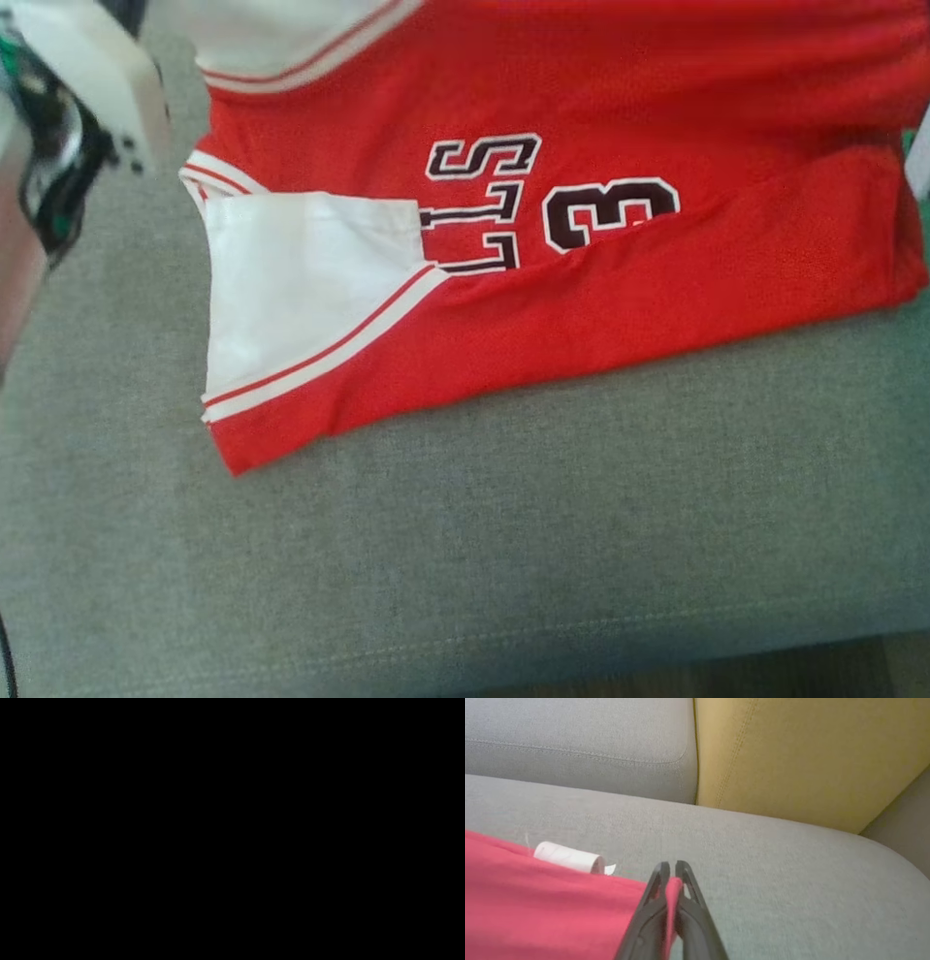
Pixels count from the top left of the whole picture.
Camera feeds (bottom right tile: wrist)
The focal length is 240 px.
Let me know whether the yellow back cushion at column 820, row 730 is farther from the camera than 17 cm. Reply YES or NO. YES
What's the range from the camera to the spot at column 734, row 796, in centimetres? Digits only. 40.6
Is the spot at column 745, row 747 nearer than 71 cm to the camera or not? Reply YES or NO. YES
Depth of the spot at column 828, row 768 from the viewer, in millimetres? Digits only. 362
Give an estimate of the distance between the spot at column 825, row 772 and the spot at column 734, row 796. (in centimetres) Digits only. 13.0
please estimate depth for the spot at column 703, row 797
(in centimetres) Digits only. 46.3
